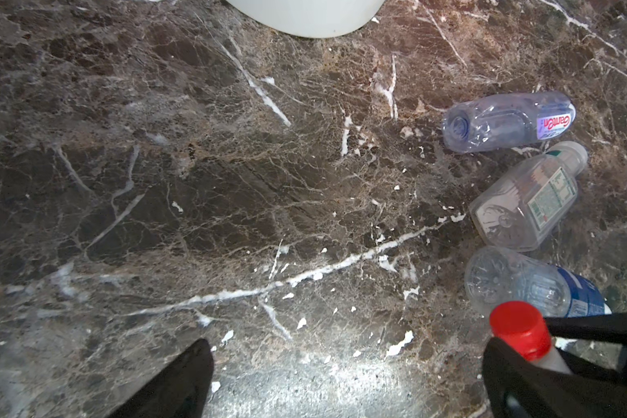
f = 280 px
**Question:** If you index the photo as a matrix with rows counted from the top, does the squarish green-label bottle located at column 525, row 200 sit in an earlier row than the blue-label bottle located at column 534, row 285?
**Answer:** yes

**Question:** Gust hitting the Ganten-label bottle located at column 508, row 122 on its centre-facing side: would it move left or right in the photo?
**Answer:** right

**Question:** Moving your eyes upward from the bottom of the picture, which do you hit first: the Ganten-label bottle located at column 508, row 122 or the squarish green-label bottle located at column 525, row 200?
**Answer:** the squarish green-label bottle

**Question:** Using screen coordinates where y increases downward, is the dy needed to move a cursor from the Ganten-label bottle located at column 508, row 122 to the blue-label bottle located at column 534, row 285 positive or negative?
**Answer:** positive

